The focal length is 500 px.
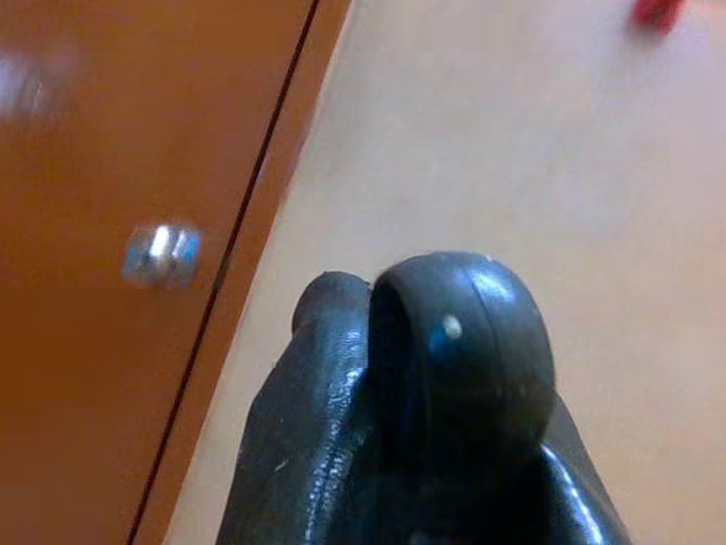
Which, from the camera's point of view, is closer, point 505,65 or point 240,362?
point 505,65

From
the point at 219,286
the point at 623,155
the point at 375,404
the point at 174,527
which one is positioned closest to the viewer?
the point at 375,404

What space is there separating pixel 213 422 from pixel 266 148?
32.5cm

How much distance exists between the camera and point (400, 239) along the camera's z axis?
0.482 metres

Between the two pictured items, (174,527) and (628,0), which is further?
(174,527)

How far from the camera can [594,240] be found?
0.451 metres

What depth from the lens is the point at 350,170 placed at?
0.497 meters

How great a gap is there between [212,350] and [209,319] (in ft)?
0.113

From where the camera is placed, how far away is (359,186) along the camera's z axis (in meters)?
0.493

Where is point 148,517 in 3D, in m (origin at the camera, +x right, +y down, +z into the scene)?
(-0.255, 0.290, 0.589)

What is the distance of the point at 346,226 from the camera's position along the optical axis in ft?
1.638

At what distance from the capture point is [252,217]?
0.517m

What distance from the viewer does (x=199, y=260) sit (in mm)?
522

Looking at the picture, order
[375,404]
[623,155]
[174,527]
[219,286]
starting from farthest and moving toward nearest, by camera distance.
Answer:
1. [174,527]
2. [219,286]
3. [623,155]
4. [375,404]

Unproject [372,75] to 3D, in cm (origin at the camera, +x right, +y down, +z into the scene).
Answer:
(0.9, -19.8, 49.7)

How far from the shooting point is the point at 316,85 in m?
0.495

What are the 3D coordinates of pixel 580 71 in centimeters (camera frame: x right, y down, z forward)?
(20.5, -18.9, 46.8)

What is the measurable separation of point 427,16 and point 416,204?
0.635 ft

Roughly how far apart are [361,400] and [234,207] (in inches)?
18.62

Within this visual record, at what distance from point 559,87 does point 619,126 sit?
0.065m

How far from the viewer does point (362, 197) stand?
1.614 ft

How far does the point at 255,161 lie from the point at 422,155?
166mm
